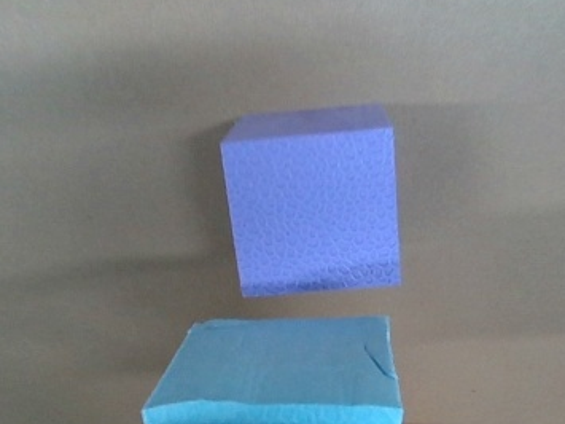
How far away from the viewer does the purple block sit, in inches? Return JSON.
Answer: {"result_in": 8.6}
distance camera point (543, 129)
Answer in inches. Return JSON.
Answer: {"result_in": 10.3}
